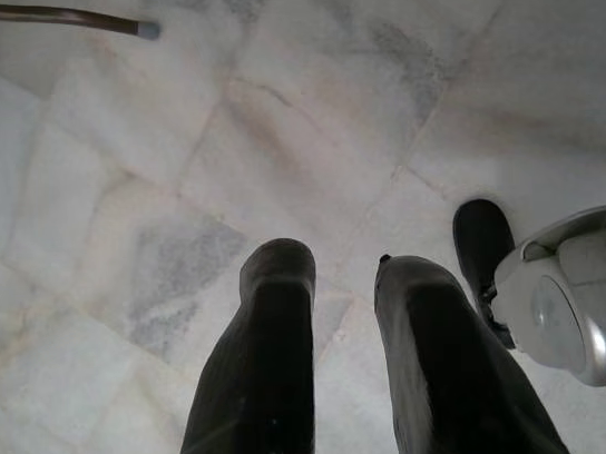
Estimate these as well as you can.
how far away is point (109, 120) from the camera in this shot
732 millimetres.
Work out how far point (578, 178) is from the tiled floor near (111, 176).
688 millimetres.
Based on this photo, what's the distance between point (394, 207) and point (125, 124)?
446 millimetres.
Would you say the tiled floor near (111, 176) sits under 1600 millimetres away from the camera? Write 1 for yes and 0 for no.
1
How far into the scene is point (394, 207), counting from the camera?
634 millimetres.
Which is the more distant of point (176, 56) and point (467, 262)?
Point (176, 56).
